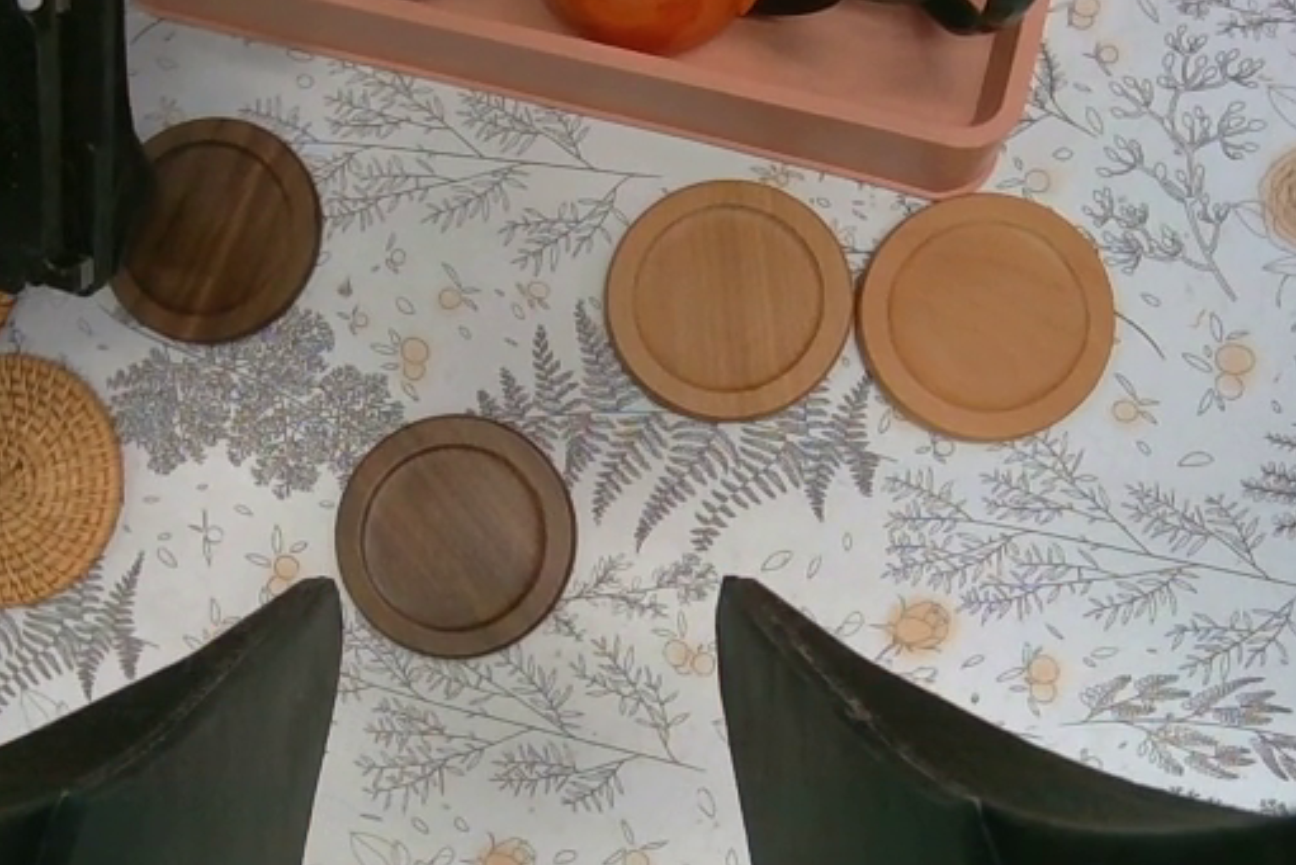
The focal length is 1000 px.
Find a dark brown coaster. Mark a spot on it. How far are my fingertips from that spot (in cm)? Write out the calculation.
Where the fingertips would meet: at (526, 601), depth ~ 14.9 cm
Dark brown coaster: at (452, 513), depth ~ 37.0 cm
Ahead = object depth - fingertip depth = 37.0 - 14.9 = 22.1 cm
Right of the fingertips ~ -2.9 cm
Down from the fingertips ~ -0.4 cm
Distance = sqrt(ahead**2 + right**2 + down**2) = sqrt(22.1**2 + (-2.9)**2 + (-0.4)**2) = 22.3 cm
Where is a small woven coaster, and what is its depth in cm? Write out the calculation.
Location: (8, 460)
Edges: (6, 356), (6, 604)
Size in the image = 604 - 356 = 248 px
Physical size ~ 9.8 cm
Depth = focal length * physical size / size in the image = 1000 * 9.8 / 248 = 39.5 cm
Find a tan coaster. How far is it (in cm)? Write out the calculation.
Location: (987, 303)
Edges: (861, 318), (1112, 318)
Size in the image = 1112 - 861 = 251 px
Physical size ~ 8.8 cm
Depth = focal length * physical size / size in the image = 1000 * 8.8 / 251 = 35.1 cm
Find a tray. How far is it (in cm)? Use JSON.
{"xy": [866, 92], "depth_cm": 35.8}
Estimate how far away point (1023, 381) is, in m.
0.353
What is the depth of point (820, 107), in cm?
33.7
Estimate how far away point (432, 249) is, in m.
0.384
